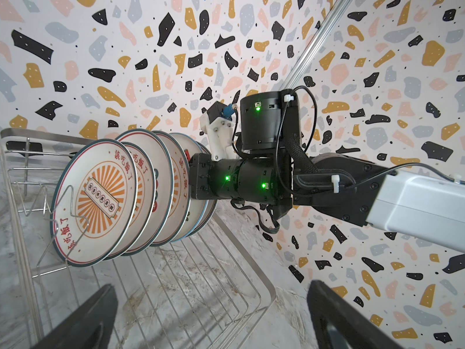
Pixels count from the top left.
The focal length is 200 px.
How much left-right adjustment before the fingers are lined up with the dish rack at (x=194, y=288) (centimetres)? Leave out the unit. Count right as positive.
-3.4
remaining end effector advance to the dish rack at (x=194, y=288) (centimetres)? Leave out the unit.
19.5
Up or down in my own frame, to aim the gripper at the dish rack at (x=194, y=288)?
down
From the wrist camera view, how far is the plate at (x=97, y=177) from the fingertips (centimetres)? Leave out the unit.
28.8
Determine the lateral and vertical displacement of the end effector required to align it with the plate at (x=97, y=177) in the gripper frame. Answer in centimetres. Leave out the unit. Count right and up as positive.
-18.2, -4.7
